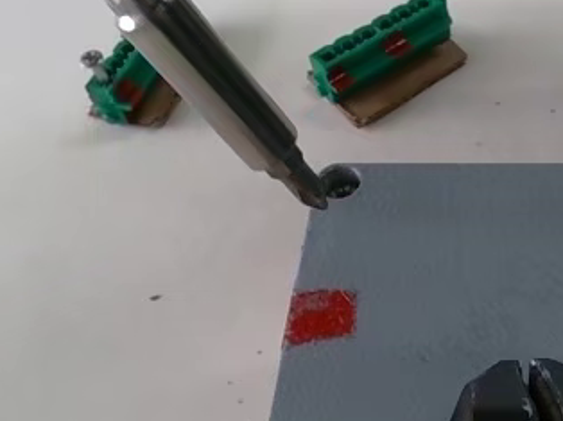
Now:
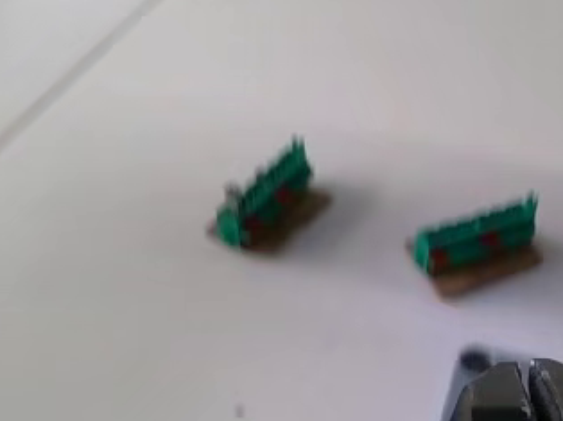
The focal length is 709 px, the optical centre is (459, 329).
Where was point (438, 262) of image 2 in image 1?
[341, 86]
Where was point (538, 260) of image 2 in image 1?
[460, 59]
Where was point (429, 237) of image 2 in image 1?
[325, 60]
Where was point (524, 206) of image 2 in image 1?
[431, 1]
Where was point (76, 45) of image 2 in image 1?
out of view
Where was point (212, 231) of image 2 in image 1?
[90, 113]
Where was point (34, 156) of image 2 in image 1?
out of view
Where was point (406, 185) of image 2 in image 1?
[300, 9]
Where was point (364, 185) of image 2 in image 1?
[254, 20]
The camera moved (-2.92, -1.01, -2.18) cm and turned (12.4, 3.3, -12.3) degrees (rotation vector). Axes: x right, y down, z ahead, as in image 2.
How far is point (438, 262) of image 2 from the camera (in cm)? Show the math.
Match in image 1: (341, 86)
Lens distortion: small
Without the rotation = (341, 86) rotated by (-12.4, -3.3, 12.3) degrees = (342, 223)
Parallax in x = 342 - 438 = -96 px
Pixels from centre = 342 - 459 = -117 px
Depth = (focal length * move right - pixels from centre * move ahead) / parallax = (709 * (-2.92) - (-117) * (-2.18)) / (-96) = (-2070.28 - 255.06) / (-96) = -2325.34 / (-96) = 24.2 cm
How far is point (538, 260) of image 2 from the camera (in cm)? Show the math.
Match in image 1: (460, 59)
Lens distortion: small
Without the rotation = (460, 59) rotated by (-12.4, -3.3, 12.3) degrees = (459, 224)
Parallax in x = 459 - 538 = -79 px
Pixels from centre = 459 - 459 = 0 px
Depth = (focal length * move right - pixels from centre * move ahead) / parallax = (709 * (-2.92) - 0 * (-2.18)) / (-79) = (-2070.28 - 0) / (-79) = -2070.28 / (-79) = 26.2 cm
